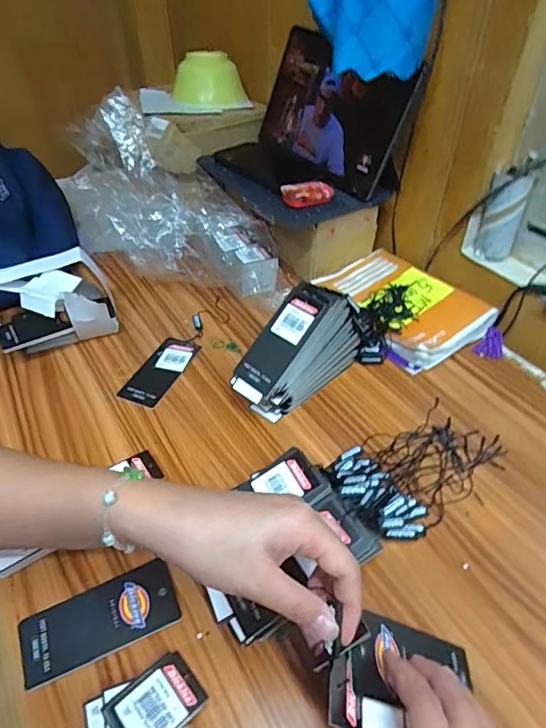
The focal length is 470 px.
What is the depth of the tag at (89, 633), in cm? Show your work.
Opposite edges: (21, 660), (175, 589)
Physical size ≈ 12.4 cm
Size in the image = sqrt((175 - 21)^2 + (660 - 589)^2) = 170 px
Depth = focal length * physical size / size in the image = 470 * 12.4 / 170 = 34.3 cm
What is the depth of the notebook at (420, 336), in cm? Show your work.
Opposite edges: (312, 281), (496, 313)
Physical size ≈ 24.8 cm
Size in the image = sqrt((496 - 312)^2 + (313 - 281)^2) = 187 px
Depth = focal length * physical size / size in the image = 470 * 24.8 / 187 = 62.3 cm
